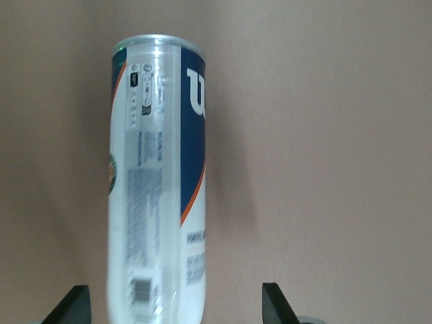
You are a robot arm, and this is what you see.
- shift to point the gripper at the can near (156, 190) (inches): left: 0.4, up: 2.2
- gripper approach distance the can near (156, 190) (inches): 0.4
